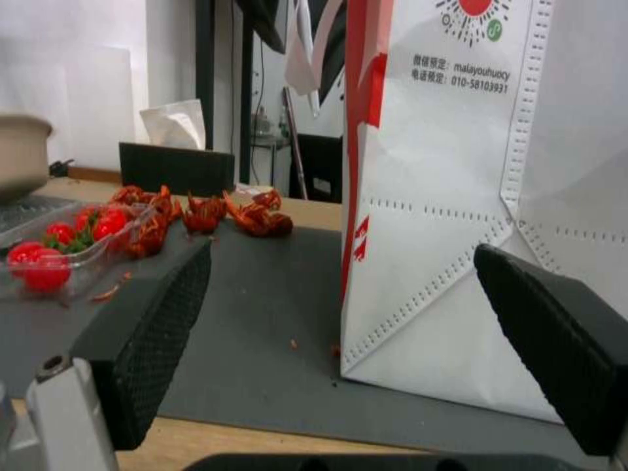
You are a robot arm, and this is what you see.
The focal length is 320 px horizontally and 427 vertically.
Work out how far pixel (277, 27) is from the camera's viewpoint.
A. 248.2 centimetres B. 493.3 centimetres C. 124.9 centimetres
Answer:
C.
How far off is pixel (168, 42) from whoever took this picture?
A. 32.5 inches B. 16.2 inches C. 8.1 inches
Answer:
A.
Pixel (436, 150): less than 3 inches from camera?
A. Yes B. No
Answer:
B.
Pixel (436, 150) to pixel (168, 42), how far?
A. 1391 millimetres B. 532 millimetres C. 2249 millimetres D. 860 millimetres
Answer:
D.
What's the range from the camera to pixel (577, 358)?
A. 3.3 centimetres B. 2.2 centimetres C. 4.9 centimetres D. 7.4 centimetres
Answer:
D.
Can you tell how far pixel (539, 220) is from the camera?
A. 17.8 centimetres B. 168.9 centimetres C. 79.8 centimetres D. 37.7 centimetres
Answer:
A.
